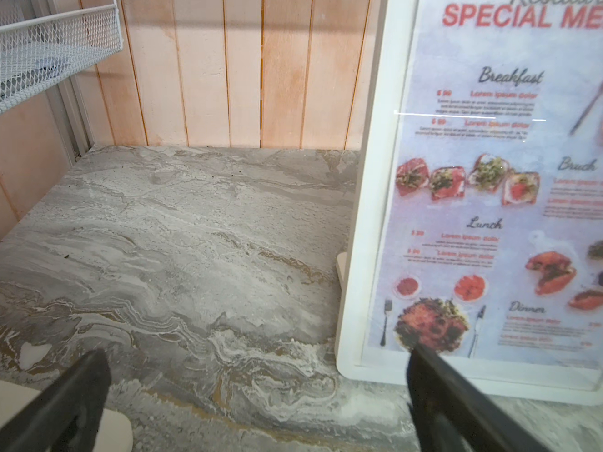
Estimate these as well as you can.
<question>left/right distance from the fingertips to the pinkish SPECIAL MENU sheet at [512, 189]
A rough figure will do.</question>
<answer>Right by 0.13m</answer>
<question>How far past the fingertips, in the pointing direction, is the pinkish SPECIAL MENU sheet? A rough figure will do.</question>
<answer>~0.07m</answer>
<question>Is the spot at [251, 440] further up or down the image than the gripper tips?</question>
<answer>Down</answer>
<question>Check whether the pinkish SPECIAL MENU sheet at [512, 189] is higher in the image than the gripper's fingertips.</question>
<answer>Yes</answer>
